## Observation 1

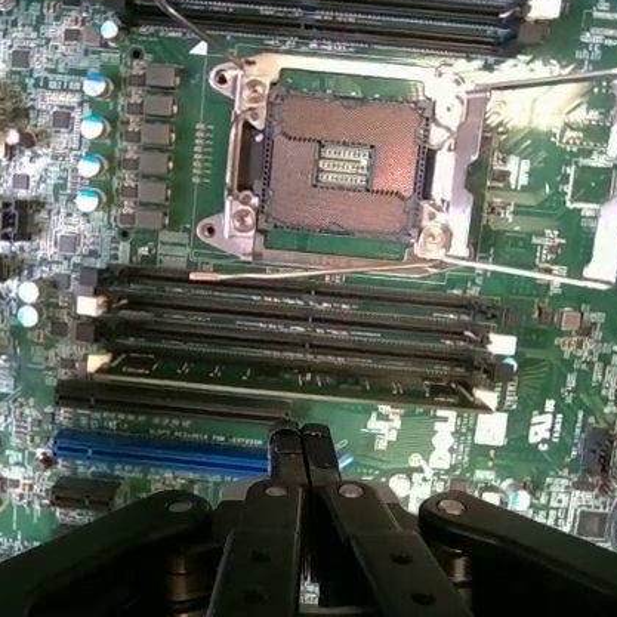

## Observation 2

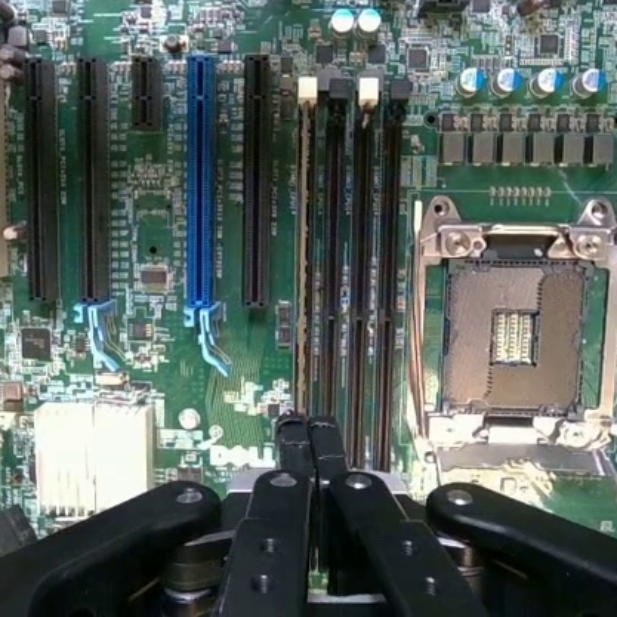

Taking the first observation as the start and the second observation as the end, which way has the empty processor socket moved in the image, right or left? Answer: right
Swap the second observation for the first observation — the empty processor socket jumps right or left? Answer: left
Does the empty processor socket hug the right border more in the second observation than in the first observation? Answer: yes
